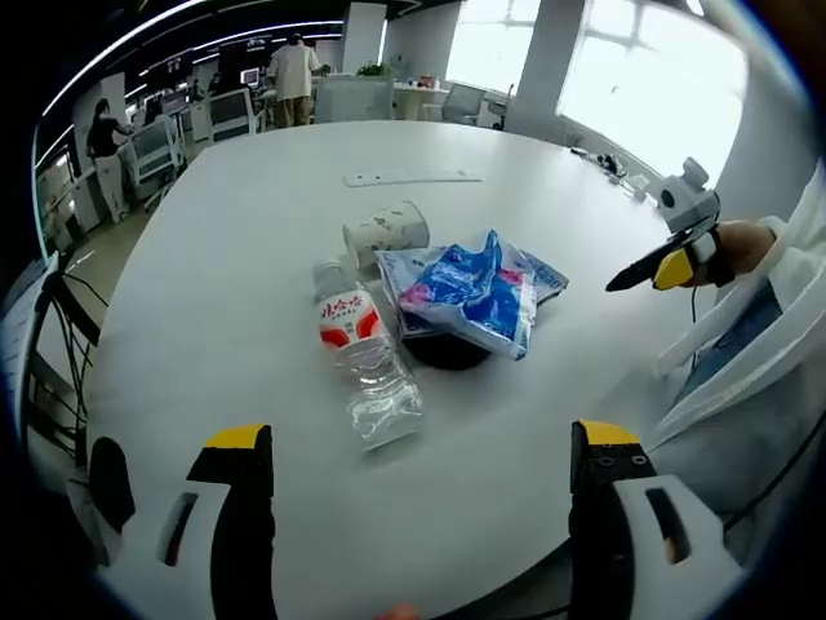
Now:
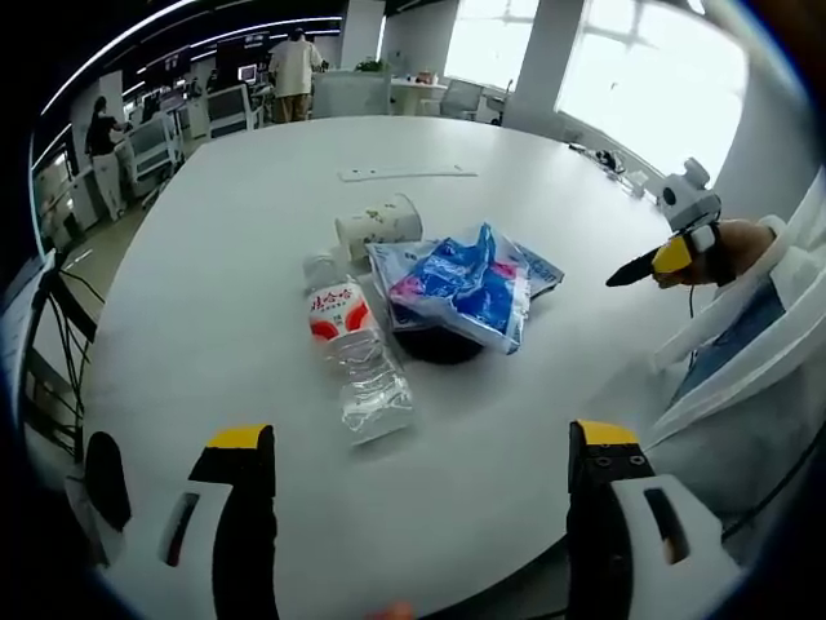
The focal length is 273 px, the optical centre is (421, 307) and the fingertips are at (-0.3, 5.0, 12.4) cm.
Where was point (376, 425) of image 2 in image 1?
[387, 431]
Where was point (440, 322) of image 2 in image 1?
[449, 329]
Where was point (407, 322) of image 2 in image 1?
[416, 329]
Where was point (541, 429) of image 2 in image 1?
[546, 434]
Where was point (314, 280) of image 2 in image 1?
[324, 287]
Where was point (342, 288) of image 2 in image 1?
[352, 295]
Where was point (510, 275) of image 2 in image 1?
[516, 282]
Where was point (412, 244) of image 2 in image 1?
[419, 251]
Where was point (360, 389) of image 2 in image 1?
[371, 396]
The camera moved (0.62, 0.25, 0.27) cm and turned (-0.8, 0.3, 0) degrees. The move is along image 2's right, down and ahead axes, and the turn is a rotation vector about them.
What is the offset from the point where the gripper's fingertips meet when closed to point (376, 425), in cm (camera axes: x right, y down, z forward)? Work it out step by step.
Same point in image 1: (387, 431)
Lens distortion: small
Corrected for the turn = (387, 431) rotated by (0.8, -0.3, 0) degrees = (386, 427)
Parallax in x = 386 - 376 = 10 px
Pixels from centre = 386 - 421 = -35 px
Depth = (focal length * move right - pixels from centre * move ahead) / parallax = (273 * 0.62 - (-35) * 0.27) / 10 = (169.26 - (-9.45)) / 10 = 178.71 / 10 = 17.9 cm
Right of the camera ~ -3.2 cm
Down from the camera ~ 8.3 cm
From the fingertips = (right, down, depth) - fingertips = (-3.2, 8.3, 17.9) - (-0.3, 5.0, 12.4) = (-2.9, 3.3, 5.5) cm
Would the fingertips close on that exact spot? no
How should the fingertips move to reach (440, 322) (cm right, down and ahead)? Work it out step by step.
Same point in image 1: (449, 329)
Lens distortion: small
Corrected for the turn = (449, 329) rotated by (0.8, -0.3, 0) degrees = (448, 325)
Parallax in x = 448 - 440 = 8 px, too small to triangulate
Depth by eye ~ 20.1 cm
Right of the camera = (x - centre x) * depth / focal length = (440 - 421) * 20.1 / 273 = 1.4 cm
Down from the camera = (y - centre y) * depth / focal length = (322 - 307) * 20.1 / 273 = 1.1 cm
From the fingertips = (right, down, depth) - fingertips = (1.4, 1.1, 20.1) - (-0.3, 5.0, 12.4) = (1.7, -3.9, 7.7) cm
Would the fingertips close on that exact spot? no
